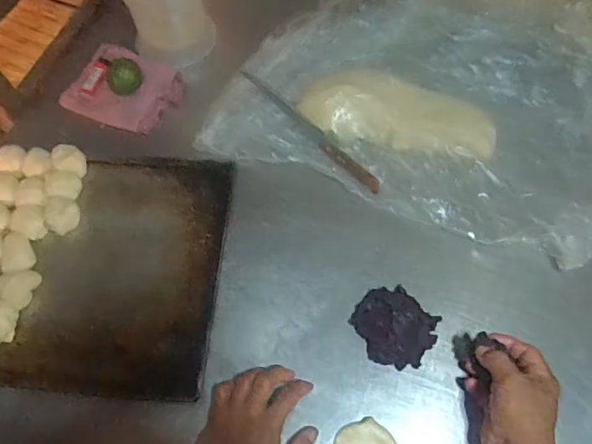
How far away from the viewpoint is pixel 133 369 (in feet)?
2.111

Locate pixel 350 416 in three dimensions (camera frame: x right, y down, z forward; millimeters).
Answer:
(63, 226, 617)

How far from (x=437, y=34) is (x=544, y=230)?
1.071 ft

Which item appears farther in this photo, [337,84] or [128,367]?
[337,84]

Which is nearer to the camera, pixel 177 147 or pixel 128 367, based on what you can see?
pixel 128 367

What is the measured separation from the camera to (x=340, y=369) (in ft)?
2.109

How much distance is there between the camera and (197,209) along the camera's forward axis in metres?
0.729

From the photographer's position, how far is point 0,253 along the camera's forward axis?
68.6 cm

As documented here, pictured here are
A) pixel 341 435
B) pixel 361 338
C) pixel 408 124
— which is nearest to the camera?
pixel 341 435

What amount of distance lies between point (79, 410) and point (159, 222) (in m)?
0.256

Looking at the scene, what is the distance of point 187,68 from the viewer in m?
0.826

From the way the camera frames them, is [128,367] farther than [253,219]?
No

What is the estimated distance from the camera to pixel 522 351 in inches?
23.45

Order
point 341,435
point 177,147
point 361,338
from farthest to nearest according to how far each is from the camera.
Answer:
point 177,147 → point 361,338 → point 341,435

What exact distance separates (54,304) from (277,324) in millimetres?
290

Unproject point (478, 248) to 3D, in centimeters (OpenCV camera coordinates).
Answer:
(23.9, 3.4, 70.4)

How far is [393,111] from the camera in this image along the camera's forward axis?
749 millimetres

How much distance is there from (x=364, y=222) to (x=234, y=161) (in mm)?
202

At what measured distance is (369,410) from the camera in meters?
0.622

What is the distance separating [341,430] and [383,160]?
1.183 ft

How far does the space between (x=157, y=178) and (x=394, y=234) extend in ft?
1.139

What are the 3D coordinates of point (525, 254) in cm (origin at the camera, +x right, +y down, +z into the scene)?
(29.0, 4.1, 68.1)

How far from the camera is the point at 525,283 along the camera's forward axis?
26.90 inches
